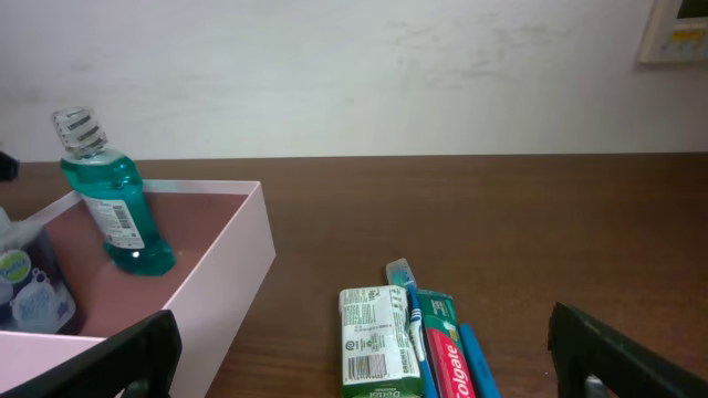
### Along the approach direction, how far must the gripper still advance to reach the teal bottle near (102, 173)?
Estimated 22.0 centimeters.

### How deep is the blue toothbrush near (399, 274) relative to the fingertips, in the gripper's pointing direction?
21.1 centimeters forward.

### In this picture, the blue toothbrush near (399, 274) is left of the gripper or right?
Right.

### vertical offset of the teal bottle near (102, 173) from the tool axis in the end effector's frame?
You'd move 3.9 centimeters down.

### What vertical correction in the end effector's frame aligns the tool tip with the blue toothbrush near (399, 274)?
You'd move 13.9 centimeters down.

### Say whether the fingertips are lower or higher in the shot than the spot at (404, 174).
The fingertips are lower in the shot.

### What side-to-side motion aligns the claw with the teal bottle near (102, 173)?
22.0 centimeters left.

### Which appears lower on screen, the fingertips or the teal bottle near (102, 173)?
The fingertips are lower in the photo.

